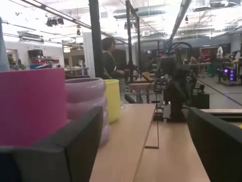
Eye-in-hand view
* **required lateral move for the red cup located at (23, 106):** Left.
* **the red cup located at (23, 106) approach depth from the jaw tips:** 0.044 m.
